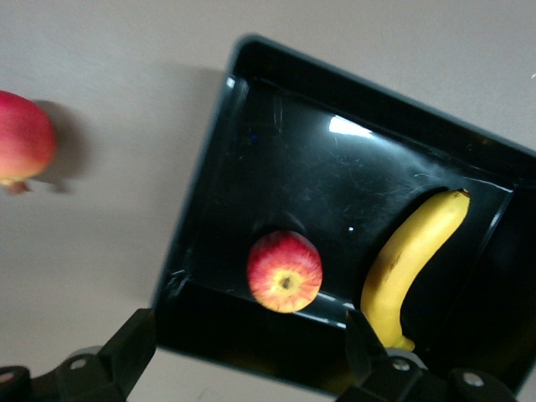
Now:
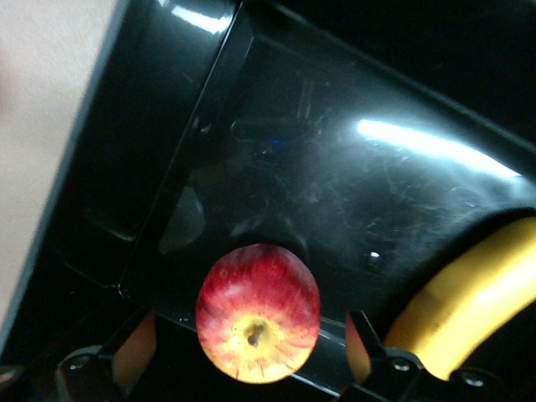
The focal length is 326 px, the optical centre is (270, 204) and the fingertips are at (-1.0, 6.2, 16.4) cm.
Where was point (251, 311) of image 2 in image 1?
[283, 268]
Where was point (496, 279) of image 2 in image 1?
[423, 233]
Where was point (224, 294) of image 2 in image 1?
[266, 260]
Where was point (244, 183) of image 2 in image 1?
[262, 194]
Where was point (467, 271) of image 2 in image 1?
[407, 231]
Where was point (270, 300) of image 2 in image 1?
[292, 260]
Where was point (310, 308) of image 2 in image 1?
[316, 262]
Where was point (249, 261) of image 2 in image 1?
[277, 240]
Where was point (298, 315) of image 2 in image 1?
[310, 266]
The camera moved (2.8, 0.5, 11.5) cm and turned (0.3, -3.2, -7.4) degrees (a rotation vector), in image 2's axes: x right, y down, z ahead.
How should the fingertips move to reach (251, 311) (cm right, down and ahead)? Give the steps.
In image 1: (283, 268)
Lens distortion: small
Without the rotation = (283, 268) rotated by (-0.3, 3.2, 7.4) degrees = (293, 272)
Shift in x = 293 - 251 = 42 px
Pixels from centre = 293 - 270 = 23 px
Depth = (focal length * move right - pixels from centre * move ahead) / shift = (326 * 2.8 - 23 * 11.5) / 42 = (912.8 - 264.5) / 42 = 648.3 / 42 = 15.4 cm
Right of the camera = (x - centre x) * depth / focal length = (251 - 270) * 15.4 / 326 = -0.9 cm
Down from the camera = (y - centre y) * depth / focal length = (311 - 204) * 15.4 / 326 = 5.1 cm
From the fingertips = (right, down, depth) - fingertips = (-0.9, 5.1, 15.4) - (-1.0, 6.2, 16.4) = (0.1, -1.1, -1.0) cm
If I closed now, would that point be between the fingertips? maybe
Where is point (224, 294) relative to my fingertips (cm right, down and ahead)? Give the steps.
In image 1: (266, 260)
Lens distortion: small
Without the rotation = (266, 260) rotated by (-0.3, 3.2, 7.4) degrees = (277, 262)
Shift in x = 277 - 224 = 53 px
Pixels from centre = 277 - 270 = 7 px
Depth = (focal length * move right - pixels from centre * move ahead) / shift = (326 * 2.8 - 7 * 11.5) / 53 = (912.8 - 80.5) / 53 = 832.3 / 53 = 15.7 cm
Right of the camera = (x - centre x) * depth / focal length = (224 - 270) * 15.7 / 326 = -2.2 cm
Down from the camera = (y - centre y) * depth / focal length = (294 - 204) * 15.7 / 326 = 4.3 cm
From the fingertips = (right, down, depth) - fingertips = (-2.2, 4.3, 15.7) - (-1.0, 6.2, 16.4) = (-1.2, -1.9, -0.7) cm
If I closed now, would that point be between the fingertips? no
